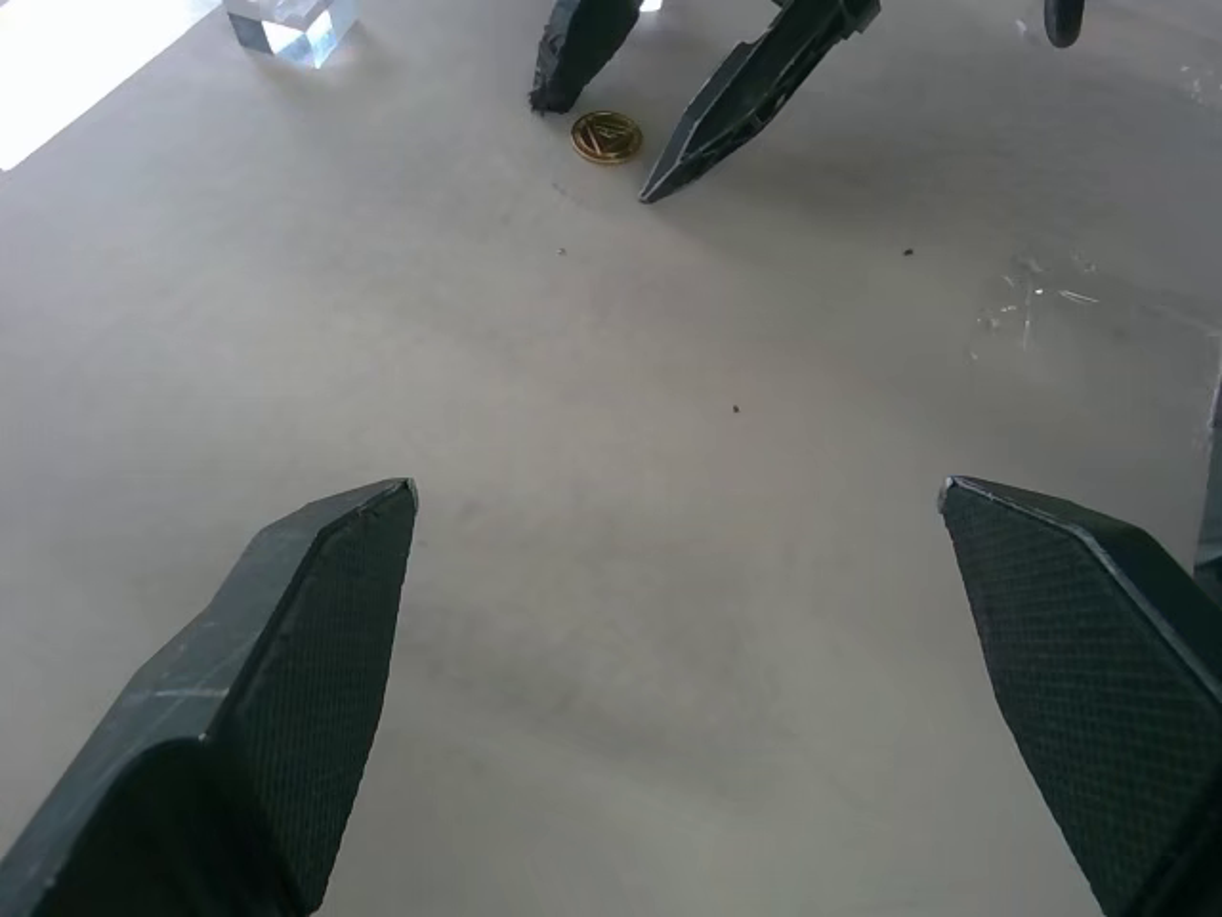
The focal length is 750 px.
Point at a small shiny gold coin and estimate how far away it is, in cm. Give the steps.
Pixel: (608, 138)
Edges: (571, 137), (642, 137)
Size in the image = 642 - 571 = 71 px
Physical size ~ 2.2 cm
Depth = focal length * physical size / size in the image = 750 * 2.2 / 71 = 23.2 cm
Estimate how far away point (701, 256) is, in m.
0.213
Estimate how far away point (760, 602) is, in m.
0.165
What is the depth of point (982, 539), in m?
0.091
